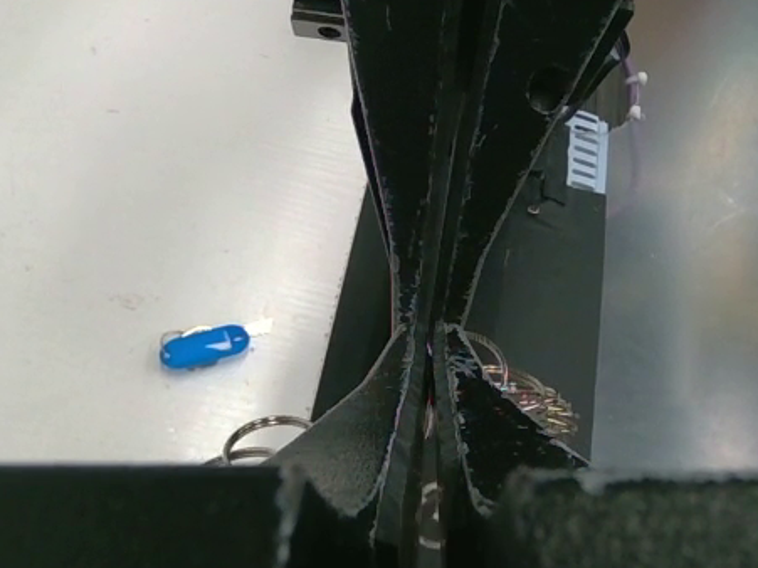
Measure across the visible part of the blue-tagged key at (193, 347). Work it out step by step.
Real size: about 4.6 cm
Opposite edges: (161, 351), (249, 342)
Apparent size = sqrt((249 - 161)^2 + (351 - 342)^2) = 88 px
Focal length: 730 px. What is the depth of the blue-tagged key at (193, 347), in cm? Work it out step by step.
Depth = focal length * real size / apparent size = 730 * 4.6 / 88 = 38.2 cm
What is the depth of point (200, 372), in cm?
39.7
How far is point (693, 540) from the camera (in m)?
0.031
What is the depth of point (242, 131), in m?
0.471
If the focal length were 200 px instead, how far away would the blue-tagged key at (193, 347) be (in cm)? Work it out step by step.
Depth = focal length * real size / apparent size = 200 * 4.6 / 88 = 10.5 cm
